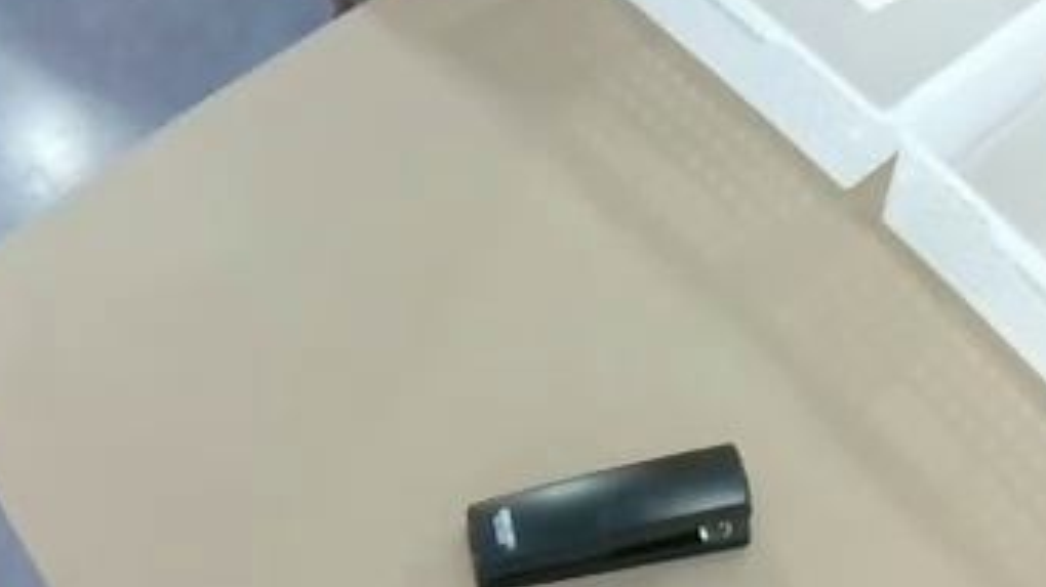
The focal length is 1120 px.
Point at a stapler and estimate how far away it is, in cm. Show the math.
Position in the image: (613, 514)
Edge pixels: (469, 548), (749, 492)
Span in the image = √((749 - 469)² + (548 - 492)²) = 286 px
True span ≈ 11.4 cm
Distance = focal length · true span / span in the image = 1120 · 11.4 / 286 = 44.6 cm
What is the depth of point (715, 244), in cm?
53.8
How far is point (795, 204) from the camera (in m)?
0.546
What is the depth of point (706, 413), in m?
0.503
